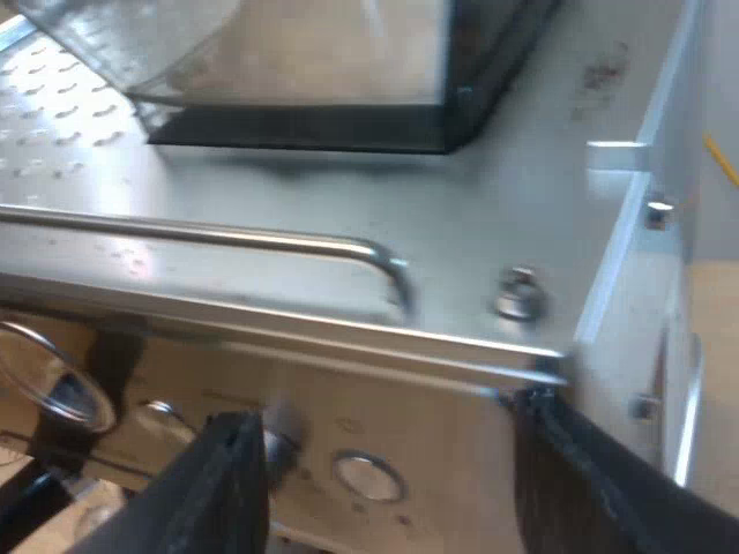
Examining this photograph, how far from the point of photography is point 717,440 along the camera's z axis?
1.507 ft

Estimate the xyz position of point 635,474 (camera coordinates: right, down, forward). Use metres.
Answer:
(0.032, 0.023, 0.088)

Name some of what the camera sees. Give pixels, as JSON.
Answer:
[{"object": "bean hopper", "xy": [312, 69]}]

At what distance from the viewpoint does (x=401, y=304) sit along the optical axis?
134 millimetres

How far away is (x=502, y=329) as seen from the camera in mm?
126

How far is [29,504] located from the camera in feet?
0.998

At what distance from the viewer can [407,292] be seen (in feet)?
0.444

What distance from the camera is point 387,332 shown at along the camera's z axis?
0.132 metres

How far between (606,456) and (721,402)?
0.439 meters

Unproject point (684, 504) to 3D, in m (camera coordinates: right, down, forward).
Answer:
(0.034, 0.024, 0.079)

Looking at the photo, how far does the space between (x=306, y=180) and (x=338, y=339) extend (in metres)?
0.052

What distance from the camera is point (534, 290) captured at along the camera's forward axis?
12.9cm

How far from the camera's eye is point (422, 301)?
13.4cm
